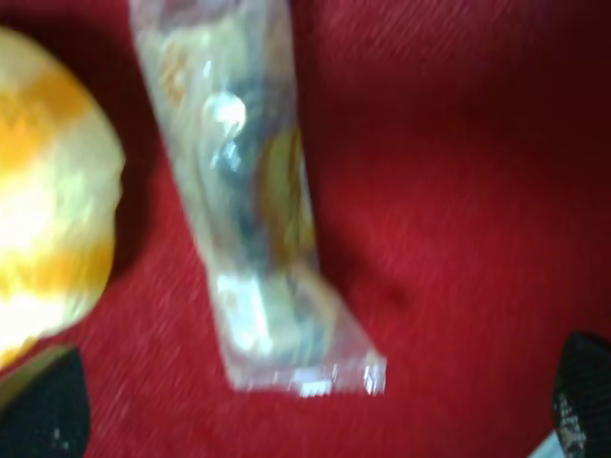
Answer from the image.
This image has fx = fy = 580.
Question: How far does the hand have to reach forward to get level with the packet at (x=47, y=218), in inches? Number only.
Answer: 1.5

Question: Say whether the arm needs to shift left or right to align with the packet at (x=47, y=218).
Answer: left

